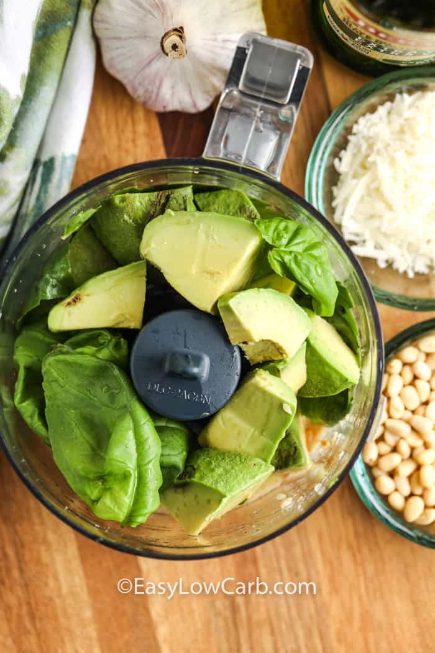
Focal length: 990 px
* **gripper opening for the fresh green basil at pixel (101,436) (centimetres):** 3
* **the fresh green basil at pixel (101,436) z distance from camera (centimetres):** 33
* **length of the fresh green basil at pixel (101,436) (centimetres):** 7
